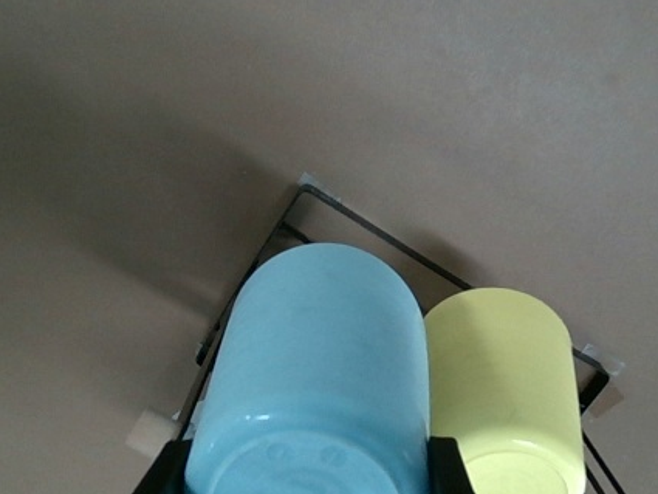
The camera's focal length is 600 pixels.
1. Give me the depth of the matte light blue tumbler at (310, 426). Use cm.
12.6 centimeters
2. Please estimate how far point (197, 73) lies from the matte light blue tumbler at (310, 426). Use cm.
25.3 centimeters
3. What's the camera's distance to point (102, 239) in cm?
36.1 centimeters
